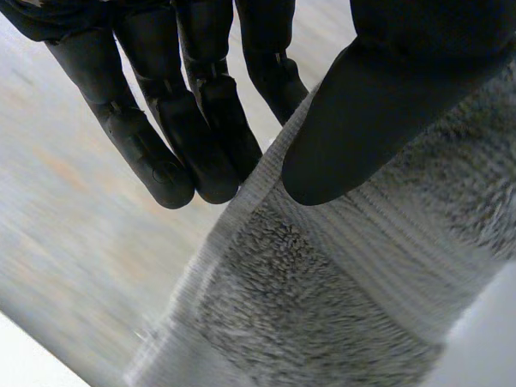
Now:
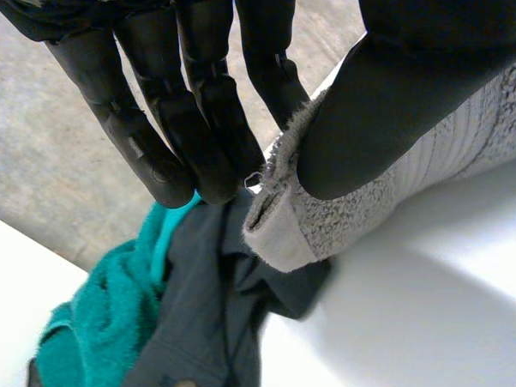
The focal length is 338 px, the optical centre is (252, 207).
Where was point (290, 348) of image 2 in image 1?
out of view
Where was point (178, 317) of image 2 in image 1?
out of view
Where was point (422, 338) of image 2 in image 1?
out of view
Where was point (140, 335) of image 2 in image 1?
out of view
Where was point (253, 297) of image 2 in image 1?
out of view
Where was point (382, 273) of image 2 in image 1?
out of view
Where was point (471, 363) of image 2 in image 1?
out of view
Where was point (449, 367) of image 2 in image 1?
out of view
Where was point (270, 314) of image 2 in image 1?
out of view
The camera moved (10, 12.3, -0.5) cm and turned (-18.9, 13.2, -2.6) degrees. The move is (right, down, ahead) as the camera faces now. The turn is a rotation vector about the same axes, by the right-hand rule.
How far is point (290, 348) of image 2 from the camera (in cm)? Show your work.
Same point in image 1: out of view, so can't triangulate
Estimated depth ~ 23.0 cm
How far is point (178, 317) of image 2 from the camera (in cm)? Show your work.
Same point in image 1: out of view, so can't triangulate
Estimated depth ~ 22.9 cm
